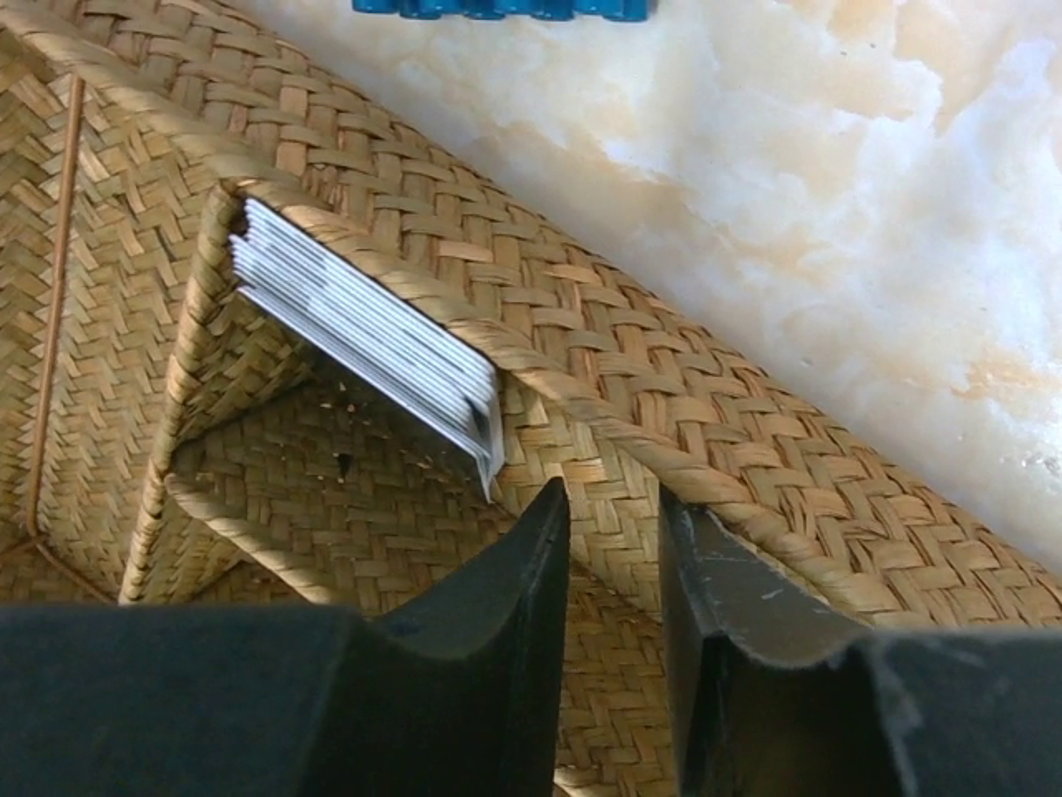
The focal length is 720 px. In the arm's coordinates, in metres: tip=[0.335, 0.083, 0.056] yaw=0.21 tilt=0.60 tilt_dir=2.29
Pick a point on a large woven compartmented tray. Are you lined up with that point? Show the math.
Large woven compartmented tray: at (35, 153)
Where the gripper would land if it went straight down: (667, 421)
Gap right in the image ≈ -0.186 m
Gap up in the image ≈ 0.064 m
Image right, in the arm's axes = (cos(yaw), sin(yaw)) = (cos(0.21), sin(0.21)) = (0.978, 0.208)
Image up, in the arm's axes = (-sin(yaw), cos(yaw)) = (-0.208, 0.978)
Move = gap right × image right + gap up × image up = -0.186 × (0.978, 0.208) + 0.064 × (-0.208, 0.978) = (-0.195, 0.024) m
Goal = tip + move = (0.335, 0.083) + (-0.195, 0.024) = (0.140, 0.107) m
Distance to move = √((-0.195)² + 0.024²) = 0.196 m
Lined up (within 0.02 m)? 0.196 ≥ 0.02, so no
